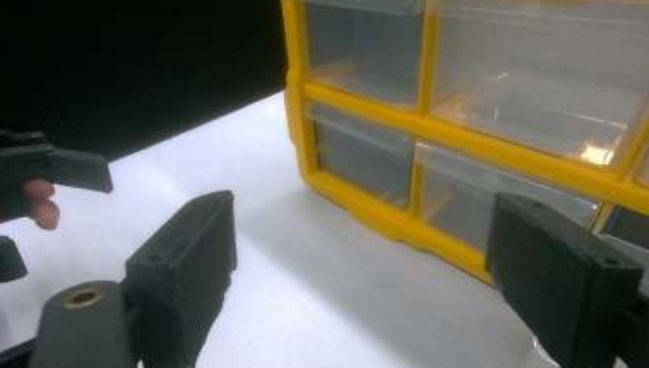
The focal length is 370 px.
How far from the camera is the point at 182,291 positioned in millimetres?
68

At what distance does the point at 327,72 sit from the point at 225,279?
0.845ft

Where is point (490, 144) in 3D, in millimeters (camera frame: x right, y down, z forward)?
(104, -25, 231)

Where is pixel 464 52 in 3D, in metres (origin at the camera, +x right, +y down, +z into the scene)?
(0.085, -0.080, 0.226)

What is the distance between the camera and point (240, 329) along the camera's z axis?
271 mm

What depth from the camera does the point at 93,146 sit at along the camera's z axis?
48.0cm

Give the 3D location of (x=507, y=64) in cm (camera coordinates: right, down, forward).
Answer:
(10.5, -6.9, 21.2)

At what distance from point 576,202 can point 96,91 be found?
507mm

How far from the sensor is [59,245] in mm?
357

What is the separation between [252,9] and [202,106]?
0.533 feet

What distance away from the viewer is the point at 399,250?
0.322m

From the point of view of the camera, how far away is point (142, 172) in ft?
1.497

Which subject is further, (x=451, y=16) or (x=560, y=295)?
(x=451, y=16)

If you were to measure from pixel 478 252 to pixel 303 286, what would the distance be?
13.9 centimetres

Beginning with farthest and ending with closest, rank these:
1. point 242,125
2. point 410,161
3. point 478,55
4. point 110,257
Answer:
point 242,125 → point 110,257 → point 410,161 → point 478,55

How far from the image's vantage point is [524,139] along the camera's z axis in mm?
222

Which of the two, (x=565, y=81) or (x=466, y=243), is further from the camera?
(x=466, y=243)

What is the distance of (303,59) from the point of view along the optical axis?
12.84 inches

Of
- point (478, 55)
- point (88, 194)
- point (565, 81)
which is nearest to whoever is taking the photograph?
point (565, 81)

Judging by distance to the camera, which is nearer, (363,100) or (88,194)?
(363,100)

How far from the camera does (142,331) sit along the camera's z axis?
67 mm

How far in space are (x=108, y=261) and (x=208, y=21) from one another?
34.7cm

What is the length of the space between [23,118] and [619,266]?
541 millimetres
